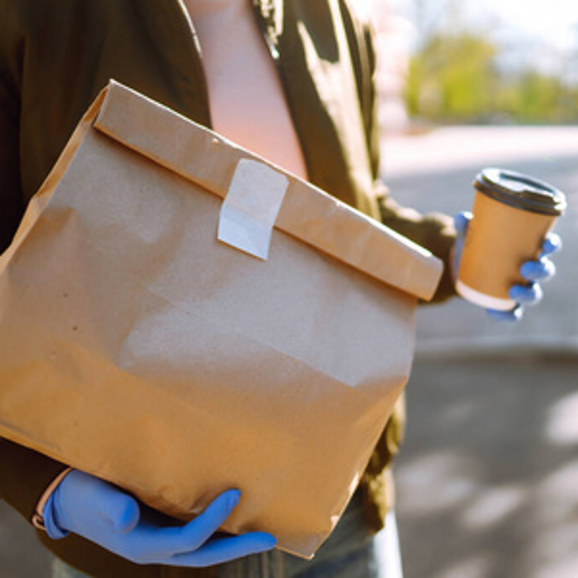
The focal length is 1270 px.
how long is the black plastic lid 0.082 m
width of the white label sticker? 0.039 m
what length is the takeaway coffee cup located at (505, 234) 0.121 m
